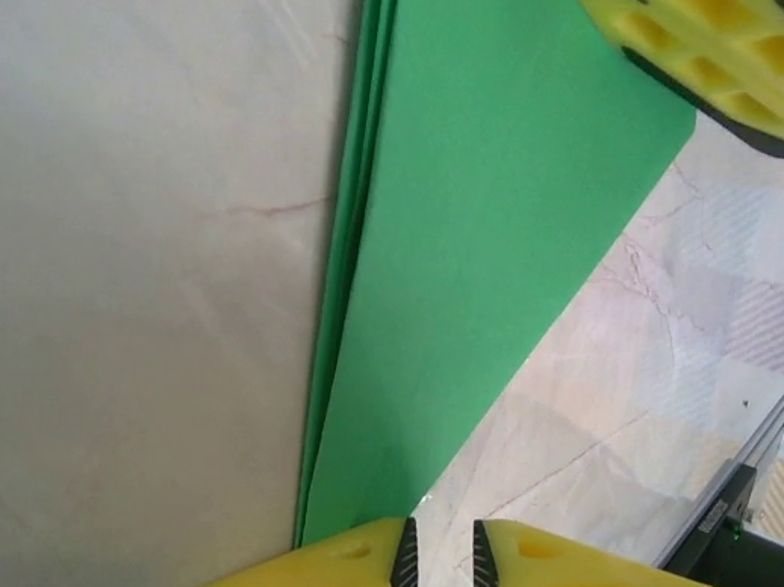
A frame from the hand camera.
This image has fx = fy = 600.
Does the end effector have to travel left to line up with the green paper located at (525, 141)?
No
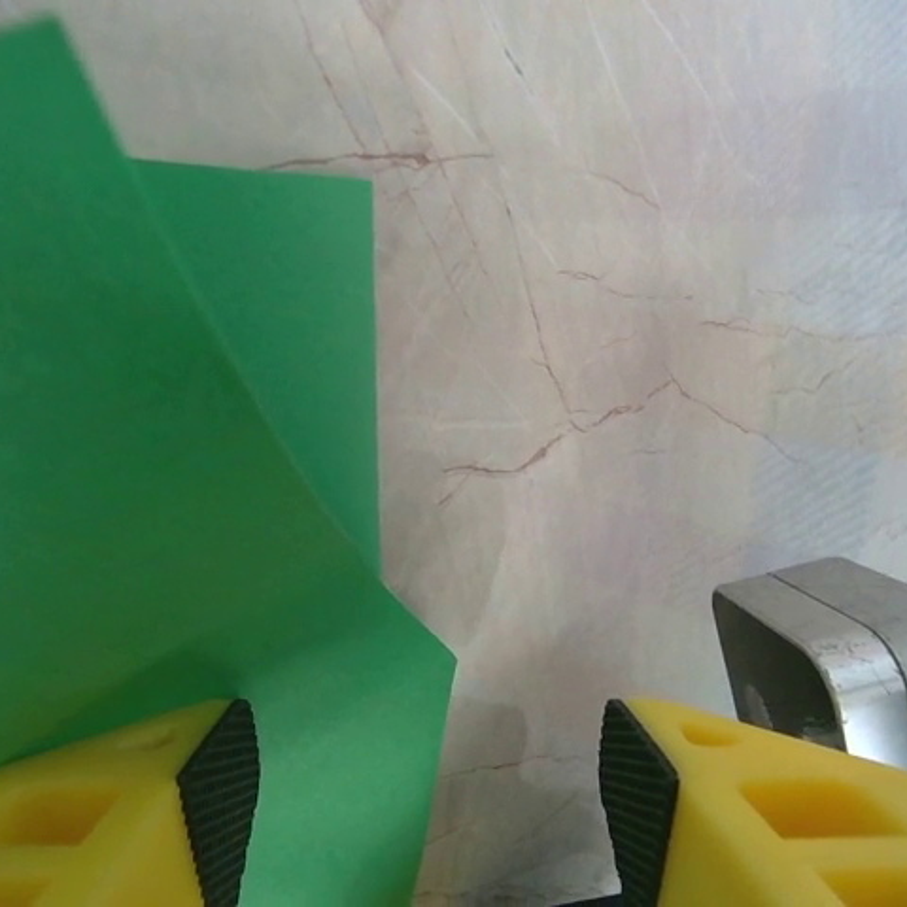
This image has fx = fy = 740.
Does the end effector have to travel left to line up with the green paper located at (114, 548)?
Yes
